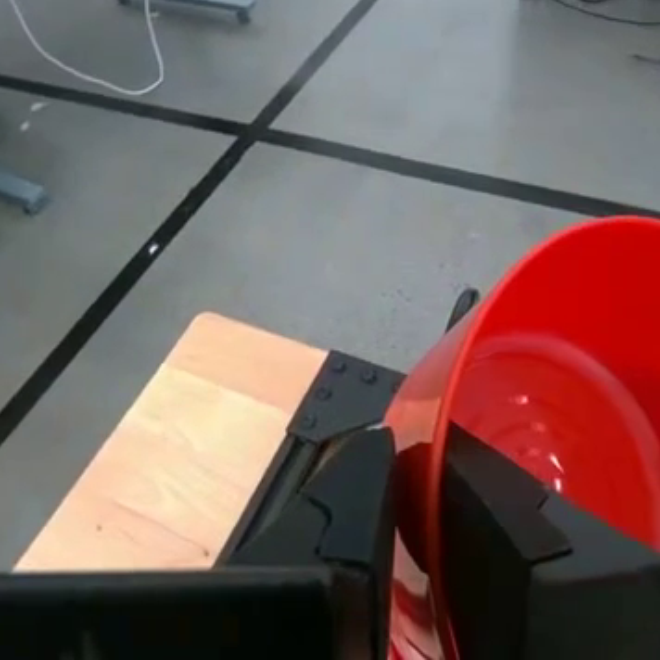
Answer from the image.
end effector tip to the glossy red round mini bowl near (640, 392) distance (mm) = 77
